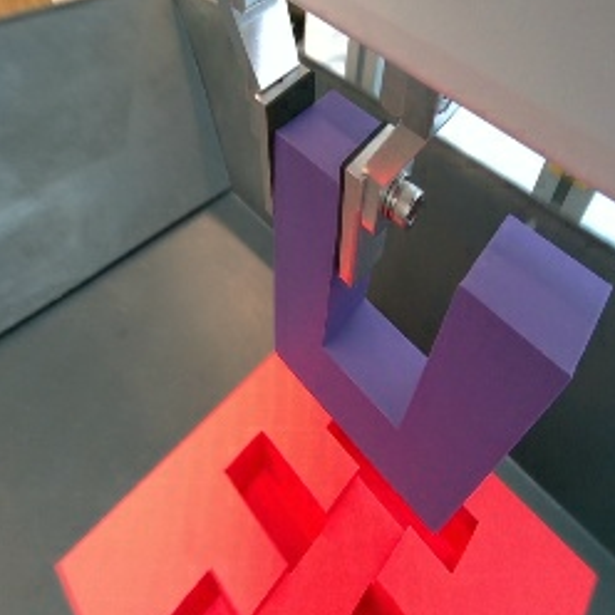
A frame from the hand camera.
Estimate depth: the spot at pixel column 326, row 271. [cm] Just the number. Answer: 14.0
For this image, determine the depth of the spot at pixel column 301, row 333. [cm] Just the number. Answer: 17.4
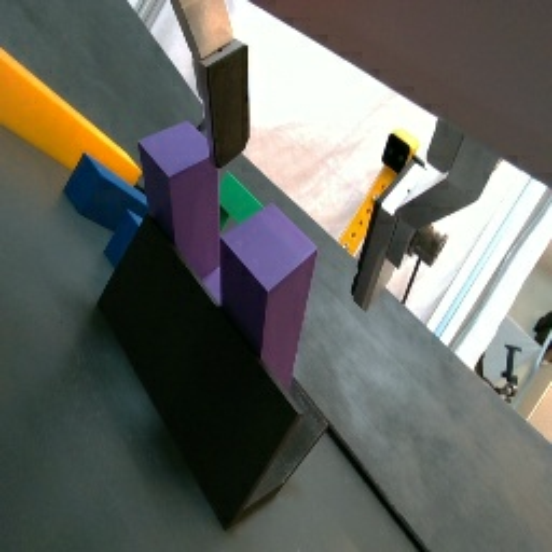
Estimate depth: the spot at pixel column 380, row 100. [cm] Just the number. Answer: 61.6
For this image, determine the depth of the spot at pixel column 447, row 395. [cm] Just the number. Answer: 39.7
